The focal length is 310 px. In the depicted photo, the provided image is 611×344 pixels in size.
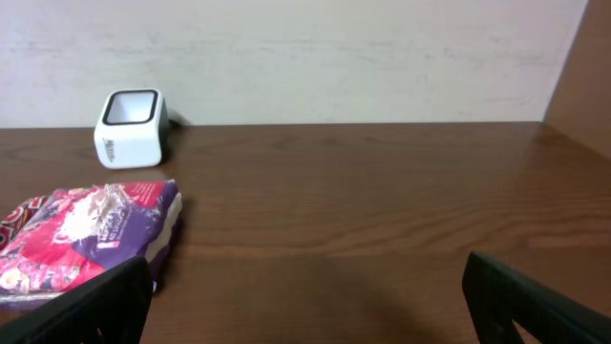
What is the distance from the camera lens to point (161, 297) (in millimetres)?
272

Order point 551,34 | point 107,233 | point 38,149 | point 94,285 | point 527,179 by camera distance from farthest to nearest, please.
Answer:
point 551,34 → point 38,149 → point 527,179 → point 107,233 → point 94,285

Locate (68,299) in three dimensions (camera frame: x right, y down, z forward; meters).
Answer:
(-0.053, 0.029, 0.069)

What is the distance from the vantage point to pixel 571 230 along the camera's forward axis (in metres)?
0.348

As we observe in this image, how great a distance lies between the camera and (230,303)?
0.268 meters

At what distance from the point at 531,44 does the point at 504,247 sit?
0.427m

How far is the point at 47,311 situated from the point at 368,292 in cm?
25.4

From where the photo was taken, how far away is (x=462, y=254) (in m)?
0.316

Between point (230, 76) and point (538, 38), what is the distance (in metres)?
0.553

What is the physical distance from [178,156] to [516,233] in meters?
0.472

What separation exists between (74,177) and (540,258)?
588 millimetres

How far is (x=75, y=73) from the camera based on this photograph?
1.760 ft

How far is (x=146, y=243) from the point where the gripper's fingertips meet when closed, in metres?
0.217

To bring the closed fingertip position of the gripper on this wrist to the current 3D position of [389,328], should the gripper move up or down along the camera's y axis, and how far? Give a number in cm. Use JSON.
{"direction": "down", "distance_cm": 9.3}

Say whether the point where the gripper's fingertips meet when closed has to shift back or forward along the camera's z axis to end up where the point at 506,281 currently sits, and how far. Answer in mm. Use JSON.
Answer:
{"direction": "back", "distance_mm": 19}

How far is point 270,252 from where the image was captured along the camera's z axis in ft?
1.047

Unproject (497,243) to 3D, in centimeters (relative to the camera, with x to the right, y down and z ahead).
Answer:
(21.1, 7.8, 33.1)

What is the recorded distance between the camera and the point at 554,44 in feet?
1.808

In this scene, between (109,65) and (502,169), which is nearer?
(502,169)

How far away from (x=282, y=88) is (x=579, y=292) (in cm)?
48.4

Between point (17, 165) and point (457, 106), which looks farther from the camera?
point (457, 106)

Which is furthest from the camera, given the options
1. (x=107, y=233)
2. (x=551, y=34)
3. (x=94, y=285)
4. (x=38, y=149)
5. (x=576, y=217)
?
(x=551, y=34)

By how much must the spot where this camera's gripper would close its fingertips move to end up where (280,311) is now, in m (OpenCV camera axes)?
(-0.019, 0.085, 0.167)

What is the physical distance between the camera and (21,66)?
20.77 inches

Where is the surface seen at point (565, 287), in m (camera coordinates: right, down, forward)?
(0.242, 0.107, 0.283)

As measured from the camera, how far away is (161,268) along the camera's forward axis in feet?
0.985

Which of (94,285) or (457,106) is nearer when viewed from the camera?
(94,285)
